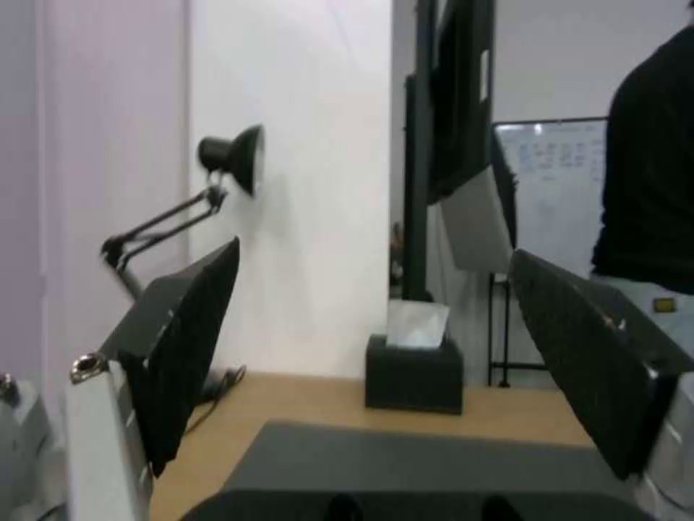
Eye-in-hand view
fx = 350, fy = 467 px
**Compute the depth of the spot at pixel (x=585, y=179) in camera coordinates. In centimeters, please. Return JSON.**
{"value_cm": 255.3}

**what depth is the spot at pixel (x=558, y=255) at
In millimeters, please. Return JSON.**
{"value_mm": 2627}

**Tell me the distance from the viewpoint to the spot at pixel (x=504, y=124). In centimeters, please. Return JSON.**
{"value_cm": 266.8}

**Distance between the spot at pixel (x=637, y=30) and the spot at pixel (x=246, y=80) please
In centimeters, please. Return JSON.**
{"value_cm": 318.5}

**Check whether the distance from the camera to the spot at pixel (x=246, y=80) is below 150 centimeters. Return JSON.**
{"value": true}

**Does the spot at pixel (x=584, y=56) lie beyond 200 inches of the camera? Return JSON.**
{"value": false}

